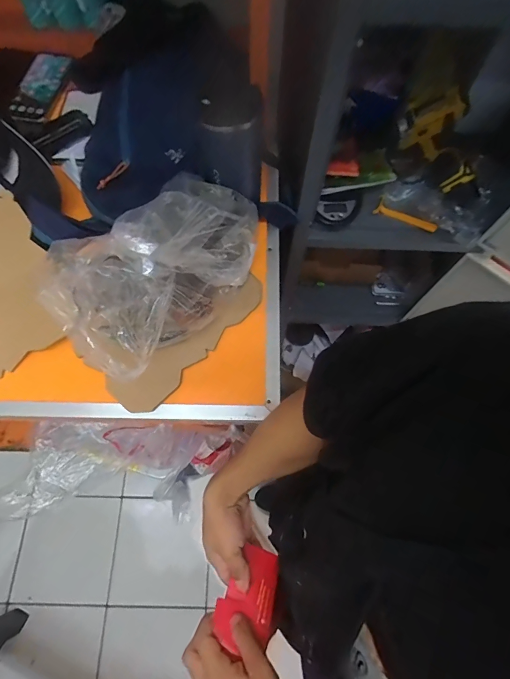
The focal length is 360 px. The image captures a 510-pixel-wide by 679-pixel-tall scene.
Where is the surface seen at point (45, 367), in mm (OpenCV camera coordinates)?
(-284, 38, 484)

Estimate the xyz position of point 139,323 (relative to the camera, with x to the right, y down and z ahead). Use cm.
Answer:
(-10.2, -1.4, 31.6)

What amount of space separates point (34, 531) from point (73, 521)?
0.377ft

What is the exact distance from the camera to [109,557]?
114.0 centimetres

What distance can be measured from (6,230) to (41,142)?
193mm

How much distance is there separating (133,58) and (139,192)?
23.5cm

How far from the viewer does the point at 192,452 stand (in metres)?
0.775

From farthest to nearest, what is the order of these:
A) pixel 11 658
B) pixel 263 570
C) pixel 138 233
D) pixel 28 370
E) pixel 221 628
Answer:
pixel 11 658
pixel 28 370
pixel 263 570
pixel 221 628
pixel 138 233

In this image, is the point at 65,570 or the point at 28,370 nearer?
the point at 28,370

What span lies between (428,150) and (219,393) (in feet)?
1.849

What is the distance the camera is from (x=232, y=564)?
0.399 meters

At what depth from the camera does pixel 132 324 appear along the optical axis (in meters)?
0.314

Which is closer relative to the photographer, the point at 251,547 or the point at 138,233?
the point at 138,233

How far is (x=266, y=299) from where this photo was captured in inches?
19.93

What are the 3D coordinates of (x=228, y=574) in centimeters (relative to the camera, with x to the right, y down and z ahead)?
(-3.0, 26.9, 40.7)

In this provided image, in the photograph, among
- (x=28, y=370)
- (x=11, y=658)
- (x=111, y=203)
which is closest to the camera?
(x=28, y=370)

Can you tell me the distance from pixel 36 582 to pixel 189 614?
0.482 metres

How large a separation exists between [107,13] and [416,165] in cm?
56.6

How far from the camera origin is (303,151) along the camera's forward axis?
49.1 cm

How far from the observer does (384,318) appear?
97.8 centimetres

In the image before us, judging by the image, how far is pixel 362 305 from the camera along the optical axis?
3.226ft

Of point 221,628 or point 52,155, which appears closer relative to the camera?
point 221,628

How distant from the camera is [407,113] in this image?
584 mm
